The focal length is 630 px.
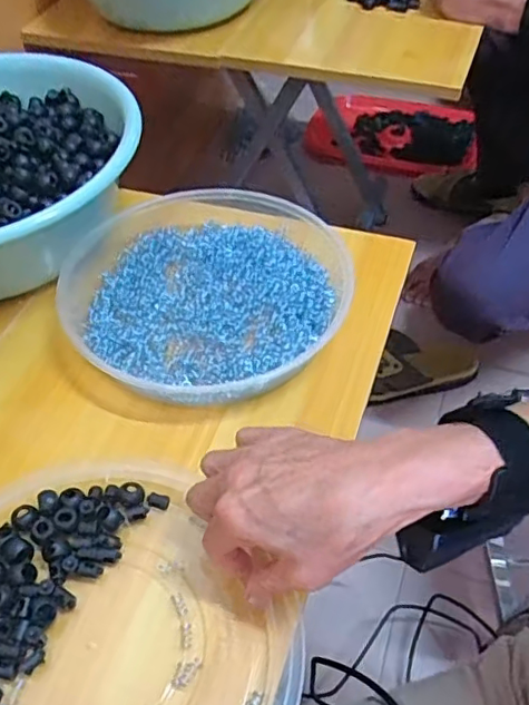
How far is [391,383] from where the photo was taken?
107.1cm

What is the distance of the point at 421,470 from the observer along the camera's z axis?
295mm

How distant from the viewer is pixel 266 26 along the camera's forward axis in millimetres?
990

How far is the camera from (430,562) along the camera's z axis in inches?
13.34

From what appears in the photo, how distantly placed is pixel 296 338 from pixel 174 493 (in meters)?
0.16

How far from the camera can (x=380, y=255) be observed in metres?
0.60

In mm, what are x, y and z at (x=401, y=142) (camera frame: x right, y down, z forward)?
(314, -482, 1552)

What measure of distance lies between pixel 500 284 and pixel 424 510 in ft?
2.13

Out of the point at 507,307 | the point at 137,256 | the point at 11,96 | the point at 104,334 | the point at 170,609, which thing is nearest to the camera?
the point at 170,609

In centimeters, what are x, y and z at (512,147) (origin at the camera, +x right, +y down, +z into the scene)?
(47.5, -38.9, 130.1)

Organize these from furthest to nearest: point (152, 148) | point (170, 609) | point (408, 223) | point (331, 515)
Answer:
point (152, 148) > point (408, 223) > point (170, 609) > point (331, 515)

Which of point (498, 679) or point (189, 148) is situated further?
point (189, 148)

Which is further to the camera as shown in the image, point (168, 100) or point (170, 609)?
point (168, 100)

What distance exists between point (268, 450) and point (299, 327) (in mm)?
181

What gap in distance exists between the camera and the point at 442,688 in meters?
0.40

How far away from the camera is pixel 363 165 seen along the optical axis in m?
1.48

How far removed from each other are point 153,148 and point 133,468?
1295mm

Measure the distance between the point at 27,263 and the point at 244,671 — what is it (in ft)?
1.36

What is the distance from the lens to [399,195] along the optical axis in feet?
4.59

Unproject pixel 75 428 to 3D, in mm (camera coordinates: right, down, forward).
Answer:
(-141, 56, 459)

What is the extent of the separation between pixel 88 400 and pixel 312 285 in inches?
7.86

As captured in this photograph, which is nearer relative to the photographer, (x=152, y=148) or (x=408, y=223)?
(x=408, y=223)

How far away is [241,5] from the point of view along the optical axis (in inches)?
38.28
